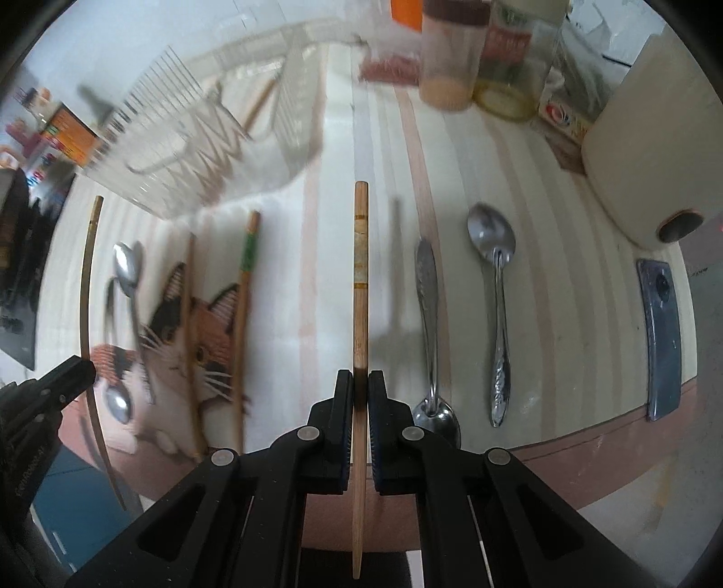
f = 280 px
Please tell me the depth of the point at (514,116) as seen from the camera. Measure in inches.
Approximately 8.1 in
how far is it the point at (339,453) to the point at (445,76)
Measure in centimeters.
Approximately 28.1 cm
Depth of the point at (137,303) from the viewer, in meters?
Approximately 0.207 m
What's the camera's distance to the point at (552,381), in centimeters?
Approximately 16.3 cm
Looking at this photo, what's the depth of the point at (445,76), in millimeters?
Approximately 177 mm
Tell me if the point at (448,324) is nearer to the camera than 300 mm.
Yes
